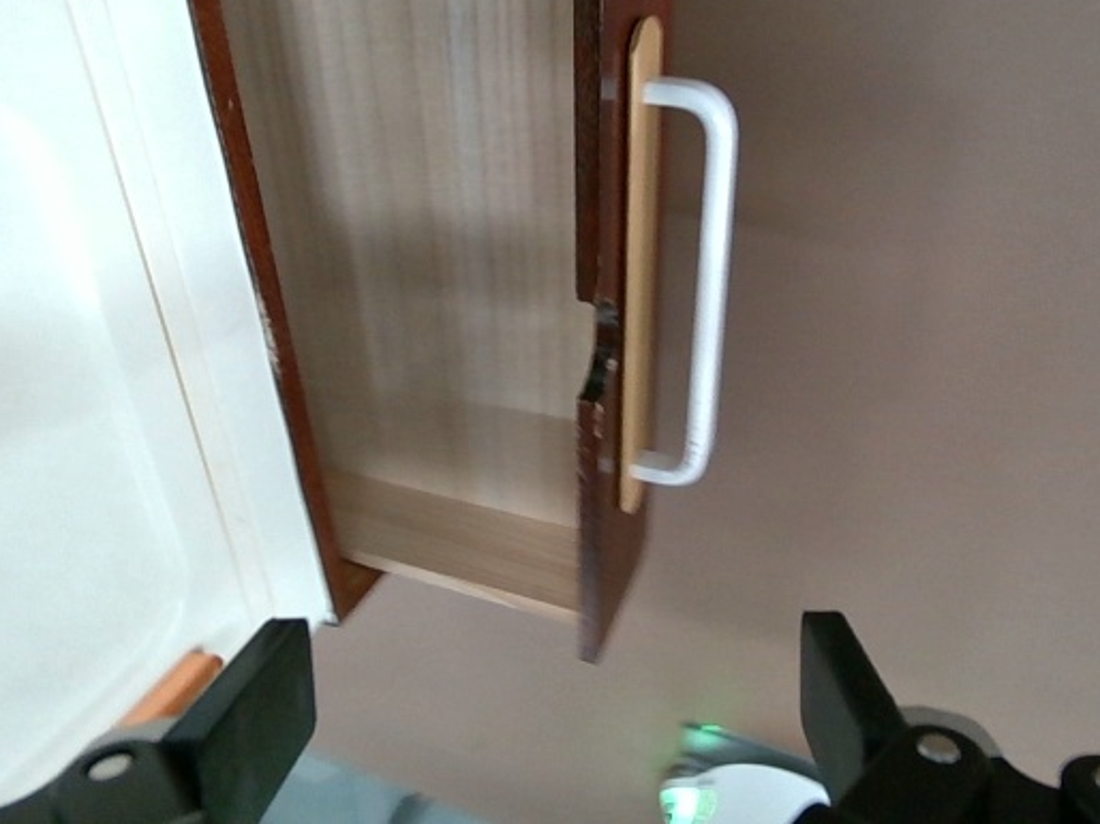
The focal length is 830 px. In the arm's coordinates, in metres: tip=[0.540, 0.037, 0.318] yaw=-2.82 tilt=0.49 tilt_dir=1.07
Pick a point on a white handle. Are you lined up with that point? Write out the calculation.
White handle: at (683, 95)
Going straight down, the gripper lands at: (807, 151)
Offset right in the picture ≈ -0.025 m
Offset up in the picture ≈ 0.058 m
Picture right, in the arm's axes = (cos(yaw), sin(yaw)) = (cos(-2.82), sin(-2.82)) = (-0.949, -0.316)
Picture up, in the arm's axes = (-sin(yaw), cos(yaw)) = (0.316, -0.949)
Move = offset right * picture right + offset up * picture up = -0.025 * (-0.949, -0.316) + 0.058 * (0.316, -0.949) = (0.042, -0.047) m
New position = tip + move = (0.540, 0.037) + (0.042, -0.047) = (0.582, -0.010) m
Length of the move = sqrt(0.042^2 + (-0.047)^2) = 0.063 m
Lined up (within 0.02 m)? 0.063 >= 0.02, so no
